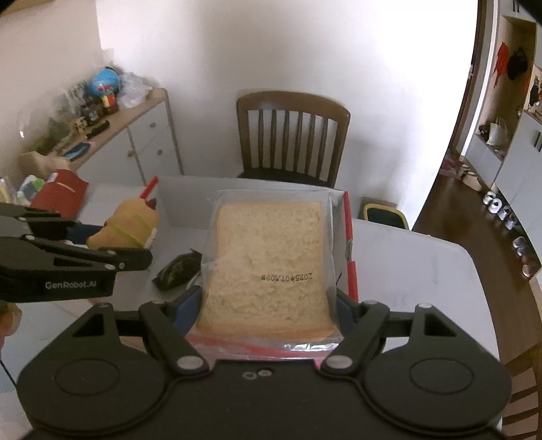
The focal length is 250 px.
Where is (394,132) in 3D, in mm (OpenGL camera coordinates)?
(543, 416, -904)

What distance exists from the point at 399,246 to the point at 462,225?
5.575 ft

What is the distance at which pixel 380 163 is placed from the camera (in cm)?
103.2

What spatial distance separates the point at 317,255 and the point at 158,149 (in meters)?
1.043

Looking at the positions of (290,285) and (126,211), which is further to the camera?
(126,211)

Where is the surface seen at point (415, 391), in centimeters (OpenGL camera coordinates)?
(3.3, -3.6, -4.0)

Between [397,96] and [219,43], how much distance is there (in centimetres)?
72.4

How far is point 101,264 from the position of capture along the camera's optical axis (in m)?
0.131

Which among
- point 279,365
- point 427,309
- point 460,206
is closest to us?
point 279,365

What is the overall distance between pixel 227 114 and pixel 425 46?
877 millimetres

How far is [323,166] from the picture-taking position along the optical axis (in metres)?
1.029

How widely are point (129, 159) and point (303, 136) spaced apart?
695 millimetres

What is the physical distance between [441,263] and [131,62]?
1.319m

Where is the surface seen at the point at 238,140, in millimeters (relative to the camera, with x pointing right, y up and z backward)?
(-125, 408, -1085)

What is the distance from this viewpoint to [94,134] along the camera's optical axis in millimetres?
680

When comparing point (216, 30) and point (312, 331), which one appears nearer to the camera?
point (312, 331)

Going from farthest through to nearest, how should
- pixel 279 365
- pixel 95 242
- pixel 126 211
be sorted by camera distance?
pixel 126 211
pixel 95 242
pixel 279 365

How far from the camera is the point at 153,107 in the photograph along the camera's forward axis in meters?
0.872

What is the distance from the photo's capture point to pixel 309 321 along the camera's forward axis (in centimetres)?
11.7

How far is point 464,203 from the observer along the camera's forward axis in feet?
5.484

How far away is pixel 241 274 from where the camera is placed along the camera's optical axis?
0.137 meters

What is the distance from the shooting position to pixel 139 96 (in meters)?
0.861
